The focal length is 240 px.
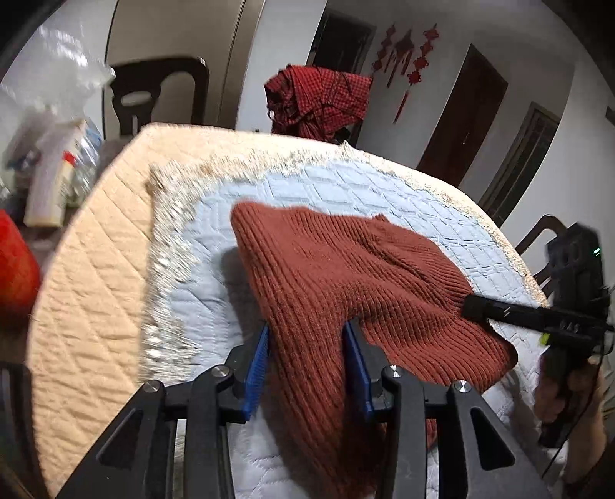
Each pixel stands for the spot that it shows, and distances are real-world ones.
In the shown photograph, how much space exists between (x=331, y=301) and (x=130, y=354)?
14.0 cm

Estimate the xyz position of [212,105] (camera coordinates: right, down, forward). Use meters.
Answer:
(-0.370, -0.647, 0.755)

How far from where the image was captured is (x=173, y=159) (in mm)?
290

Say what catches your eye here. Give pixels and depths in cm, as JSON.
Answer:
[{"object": "rust-brown ribbed knit garment", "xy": [345, 276], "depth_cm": 15.1}, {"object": "light-blue quilted mat", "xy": [327, 184], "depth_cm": 33.2}]

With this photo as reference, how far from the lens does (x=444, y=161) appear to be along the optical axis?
2350mm

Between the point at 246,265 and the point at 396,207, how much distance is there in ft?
0.915

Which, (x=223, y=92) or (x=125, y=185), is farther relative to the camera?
(x=223, y=92)

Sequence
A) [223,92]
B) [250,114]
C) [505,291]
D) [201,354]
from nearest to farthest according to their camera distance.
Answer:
1. [201,354]
2. [505,291]
3. [223,92]
4. [250,114]

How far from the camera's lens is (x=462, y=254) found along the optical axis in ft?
1.027

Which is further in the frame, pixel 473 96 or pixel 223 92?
pixel 473 96

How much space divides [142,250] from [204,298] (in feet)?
0.285

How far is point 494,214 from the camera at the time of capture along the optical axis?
2235mm

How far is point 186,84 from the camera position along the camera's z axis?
447mm

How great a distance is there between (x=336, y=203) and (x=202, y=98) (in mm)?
525

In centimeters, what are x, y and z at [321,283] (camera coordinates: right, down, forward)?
(1.0, 1.1, 13.8)

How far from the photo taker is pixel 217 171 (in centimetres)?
28.6

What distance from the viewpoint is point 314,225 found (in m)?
0.196

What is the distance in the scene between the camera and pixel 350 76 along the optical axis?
0.813 meters
